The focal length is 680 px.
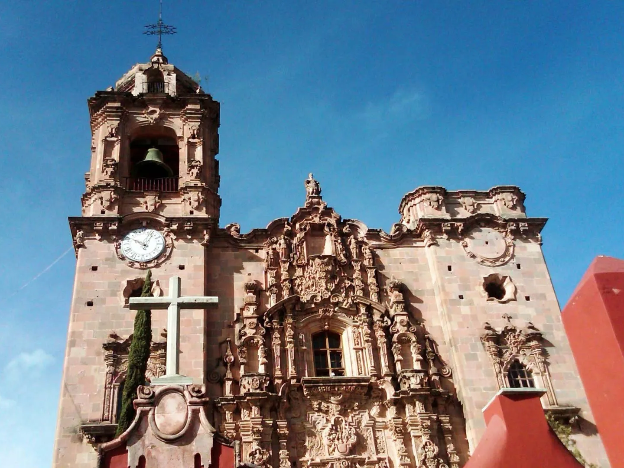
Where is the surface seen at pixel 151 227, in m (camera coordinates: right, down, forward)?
(-5.30, -0.21, 22.52)

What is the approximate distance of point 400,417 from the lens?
19534mm

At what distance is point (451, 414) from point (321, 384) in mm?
3911

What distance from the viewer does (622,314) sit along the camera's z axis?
779 centimetres

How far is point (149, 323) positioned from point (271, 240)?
534 centimetres

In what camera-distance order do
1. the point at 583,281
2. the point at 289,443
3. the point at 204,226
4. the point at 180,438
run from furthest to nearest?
1. the point at 204,226
2. the point at 289,443
3. the point at 180,438
4. the point at 583,281

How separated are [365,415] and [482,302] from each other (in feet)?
18.1

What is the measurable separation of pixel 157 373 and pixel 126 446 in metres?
8.06

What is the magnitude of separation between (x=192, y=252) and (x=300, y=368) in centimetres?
519

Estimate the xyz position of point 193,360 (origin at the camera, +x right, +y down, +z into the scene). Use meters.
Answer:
(-3.40, 3.65, 19.67)

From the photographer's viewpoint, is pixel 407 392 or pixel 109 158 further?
pixel 109 158

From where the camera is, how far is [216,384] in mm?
19903

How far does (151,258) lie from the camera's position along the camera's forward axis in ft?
71.9

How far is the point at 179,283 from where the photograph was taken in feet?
45.3

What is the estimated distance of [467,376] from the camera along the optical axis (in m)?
20.3

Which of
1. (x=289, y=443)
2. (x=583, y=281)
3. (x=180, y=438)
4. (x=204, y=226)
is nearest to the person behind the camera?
(x=583, y=281)

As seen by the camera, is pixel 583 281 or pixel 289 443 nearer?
pixel 583 281

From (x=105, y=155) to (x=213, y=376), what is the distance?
364 inches

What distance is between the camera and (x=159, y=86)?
2765 centimetres

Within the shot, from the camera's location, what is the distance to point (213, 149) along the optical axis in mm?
26136

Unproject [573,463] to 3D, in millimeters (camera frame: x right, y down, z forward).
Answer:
(3602, 3150, 9395)

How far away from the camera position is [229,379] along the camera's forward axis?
64.7 feet

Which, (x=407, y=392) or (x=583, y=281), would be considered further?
(x=407, y=392)
